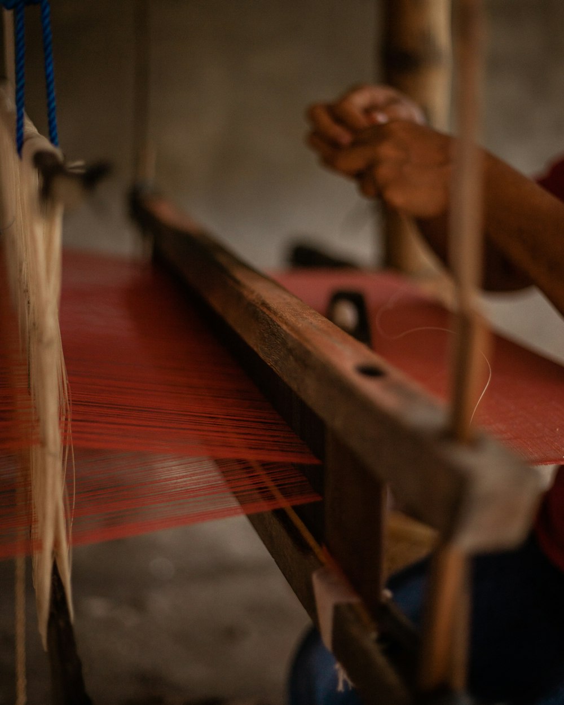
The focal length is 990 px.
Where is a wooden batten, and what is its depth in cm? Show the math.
Location: (357, 396)
Edge pixels: (137, 205), (520, 537)
Apparent size = sqrt((520 - 137)^2 + (537 - 205)^2) = 507 px
True size ≈ 48.0 cm
Distance = focal length * true size / apparent size = 990 * 48.0 / 507 = 93.7 cm
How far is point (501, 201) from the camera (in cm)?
137.2
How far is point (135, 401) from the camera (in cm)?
121.7
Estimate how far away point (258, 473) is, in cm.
116.7
